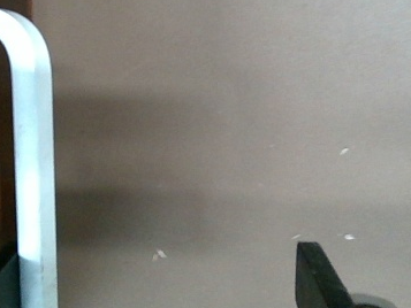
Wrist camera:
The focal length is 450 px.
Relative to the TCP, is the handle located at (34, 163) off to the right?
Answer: Nope.
